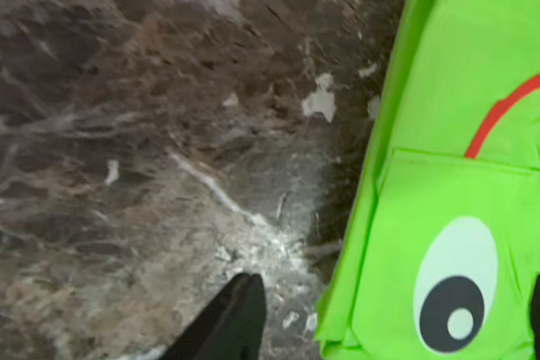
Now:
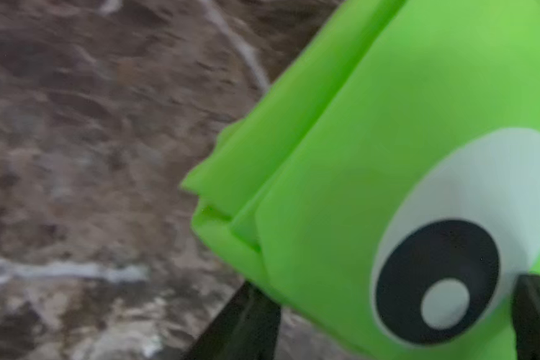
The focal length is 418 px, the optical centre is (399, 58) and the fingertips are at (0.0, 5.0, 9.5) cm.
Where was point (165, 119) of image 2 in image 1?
[161, 241]
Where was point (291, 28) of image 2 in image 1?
[237, 158]
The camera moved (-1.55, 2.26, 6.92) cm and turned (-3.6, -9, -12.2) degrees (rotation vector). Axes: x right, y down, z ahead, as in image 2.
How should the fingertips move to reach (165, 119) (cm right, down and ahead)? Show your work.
In image 1: (161, 241)
Lens distortion: small
Corrected for the turn = (161, 241) rotated by (3.6, 9, 12.2) degrees = (218, 156)
Shift in x = 218 - 165 = 53 px
Pixels from centre = 218 - 399 = -181 px
Depth = (focal length · move right - pixels from centre · move ahead) / shift = (418 · (-1.55) - (-181) · 6.92) / 53 = (-647.9 - (-1252.52)) / 53 = 604.62 / 53 = 11.4 cm
Right of the camera = (x - centre x) · depth / focal length = (165 - 399) · 11.4 / 418 = -6.4 cm
Down from the camera = (y - centre y) · depth / focal length = (119 - 58) · 11.4 / 418 = 1.7 cm
Offset = (right, down, depth) - fingertips = (-6.4, 1.7, 11.4) - (0.0, 5.0, 9.5) = (-6.4, -3.3, 1.9) cm
Between the fingers? no
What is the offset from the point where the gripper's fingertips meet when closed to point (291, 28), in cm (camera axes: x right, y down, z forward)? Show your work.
In image 1: (237, 158)
Lens distortion: small, but non-square pixels can throw off triangulation
Depth by eye ≈ 10.9 cm
Right of the camera = (x - centre x) · depth / focal length = (291 - 399) · 10.9 / 418 = -2.8 cm
Down from the camera = (y - centre y) · depth / focal length = (28 - 58) · 10.9 / 418 = -0.8 cm
Offset = (right, down, depth) - fingertips = (-2.8, -0.8, 10.9) - (0.0, 5.0, 9.5) = (-2.8, -5.8, 1.4) cm
Between the fingers? no
